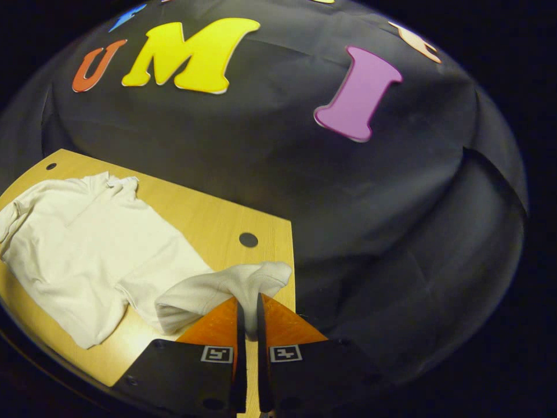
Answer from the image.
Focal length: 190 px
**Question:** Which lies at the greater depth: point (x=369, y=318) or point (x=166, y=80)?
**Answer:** Point (x=369, y=318).

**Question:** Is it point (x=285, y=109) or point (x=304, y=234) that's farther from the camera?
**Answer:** Point (x=304, y=234).

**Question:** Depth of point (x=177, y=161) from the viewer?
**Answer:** Approx. 49.2 centimetres.

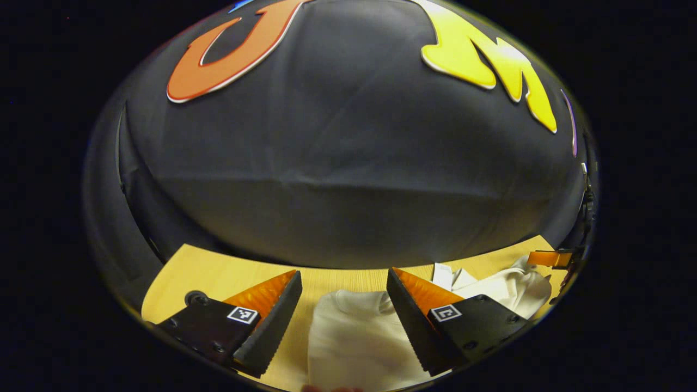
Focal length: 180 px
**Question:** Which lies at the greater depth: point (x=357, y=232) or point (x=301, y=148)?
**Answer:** Point (x=357, y=232).

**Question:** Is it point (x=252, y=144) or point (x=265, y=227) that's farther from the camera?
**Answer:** Point (x=265, y=227).

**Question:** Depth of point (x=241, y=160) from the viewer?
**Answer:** Approx. 18.4 centimetres.

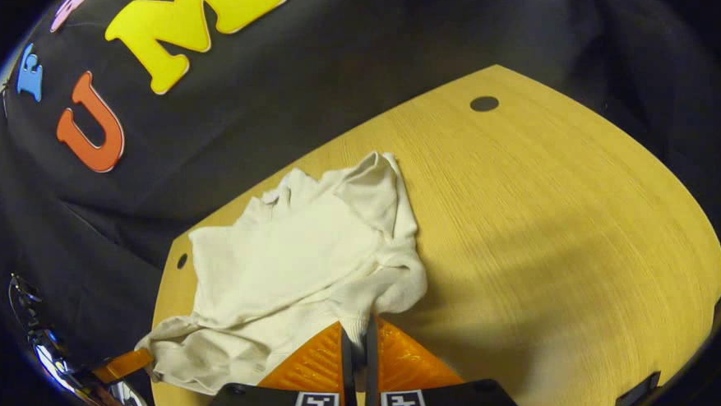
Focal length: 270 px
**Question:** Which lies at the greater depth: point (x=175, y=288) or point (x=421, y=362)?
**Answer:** Point (x=175, y=288).

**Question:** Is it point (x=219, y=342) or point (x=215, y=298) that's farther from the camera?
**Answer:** Point (x=215, y=298).

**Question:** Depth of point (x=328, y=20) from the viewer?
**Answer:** Approx. 37.2 centimetres.

